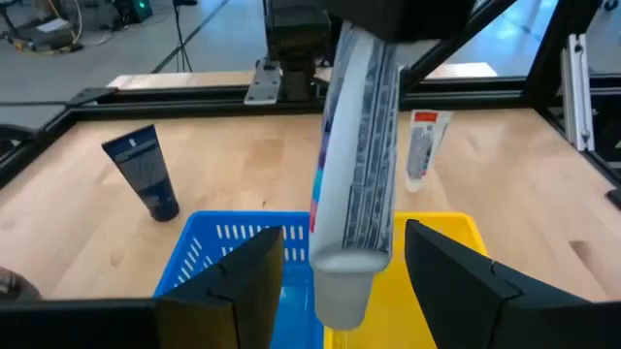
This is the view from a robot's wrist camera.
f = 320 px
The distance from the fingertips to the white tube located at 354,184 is 46 millimeters.
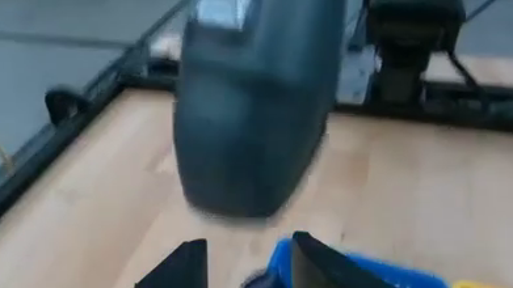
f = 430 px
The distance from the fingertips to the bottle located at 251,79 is 43 millimeters.
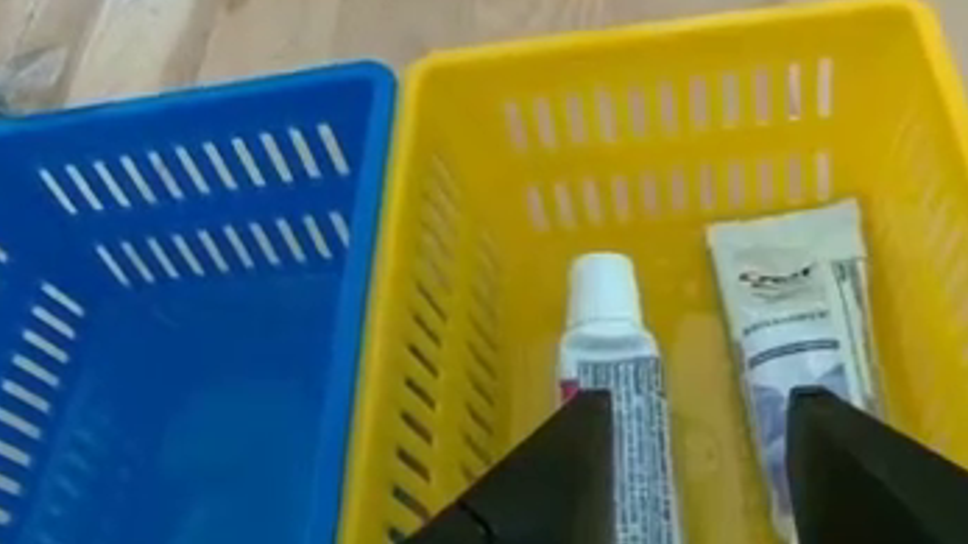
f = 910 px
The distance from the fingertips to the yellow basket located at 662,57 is 105 millimeters.
